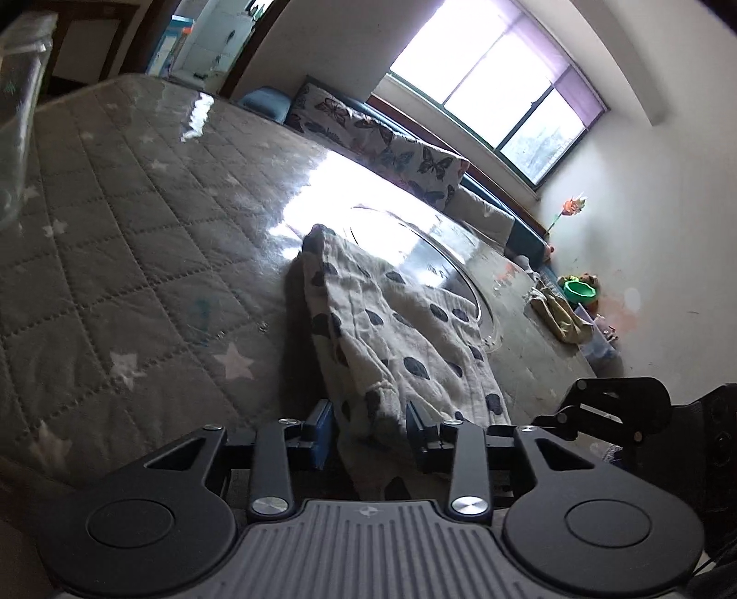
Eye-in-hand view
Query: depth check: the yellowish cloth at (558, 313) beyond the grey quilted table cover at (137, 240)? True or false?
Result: true
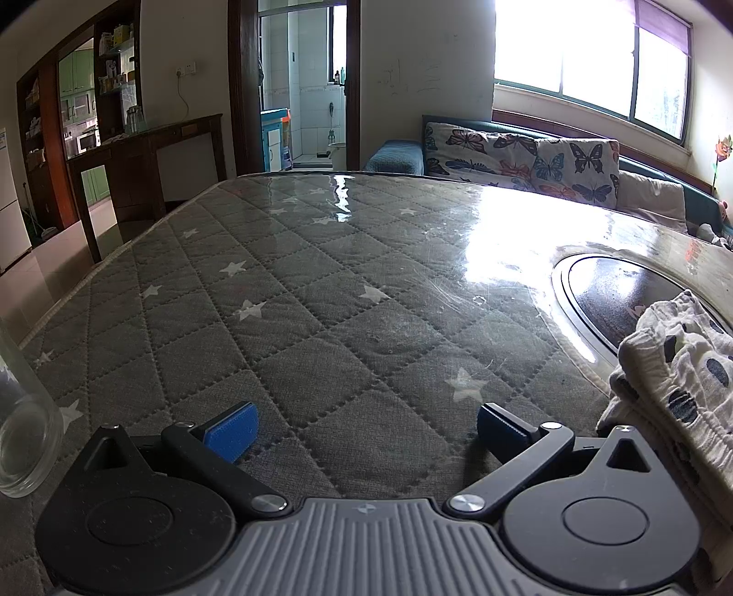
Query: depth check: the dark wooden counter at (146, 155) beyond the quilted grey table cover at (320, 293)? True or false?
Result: true
